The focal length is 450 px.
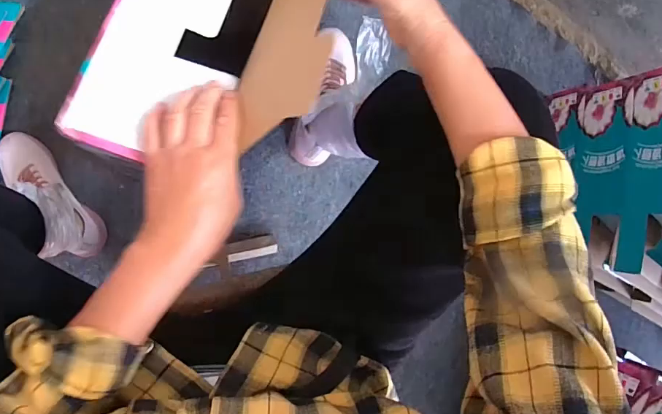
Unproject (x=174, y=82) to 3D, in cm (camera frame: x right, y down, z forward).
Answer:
(-13.1, -10.7, 35.7)

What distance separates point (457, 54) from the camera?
300mm

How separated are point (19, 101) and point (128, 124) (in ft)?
1.521

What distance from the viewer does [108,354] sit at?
275mm

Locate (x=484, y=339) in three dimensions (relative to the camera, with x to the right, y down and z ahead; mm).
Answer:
(109, 88, 285)

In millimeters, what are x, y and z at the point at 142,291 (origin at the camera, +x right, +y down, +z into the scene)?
(-134, 63, 299)

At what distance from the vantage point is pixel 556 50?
0.962 meters

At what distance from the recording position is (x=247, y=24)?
1.257 ft

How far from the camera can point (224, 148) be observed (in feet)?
1.093

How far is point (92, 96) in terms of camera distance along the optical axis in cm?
33.4

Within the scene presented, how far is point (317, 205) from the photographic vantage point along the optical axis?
0.776m

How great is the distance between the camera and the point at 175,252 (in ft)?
1.011

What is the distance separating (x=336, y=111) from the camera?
60.5 centimetres
